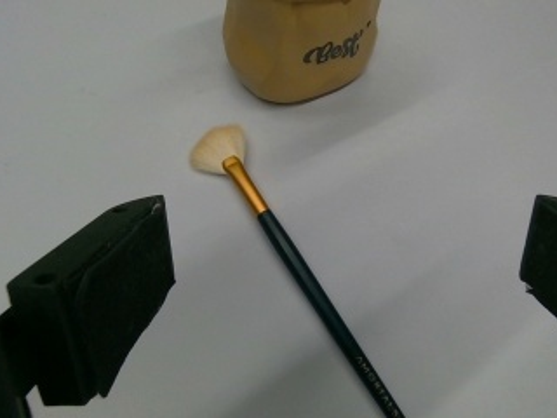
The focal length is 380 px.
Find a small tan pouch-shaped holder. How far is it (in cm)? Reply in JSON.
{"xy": [298, 40], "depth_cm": 17.3}
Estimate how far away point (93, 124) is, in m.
0.194
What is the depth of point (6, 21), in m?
0.231
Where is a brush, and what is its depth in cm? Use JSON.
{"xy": [218, 152], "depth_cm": 18.3}
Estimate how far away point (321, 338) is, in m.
0.147
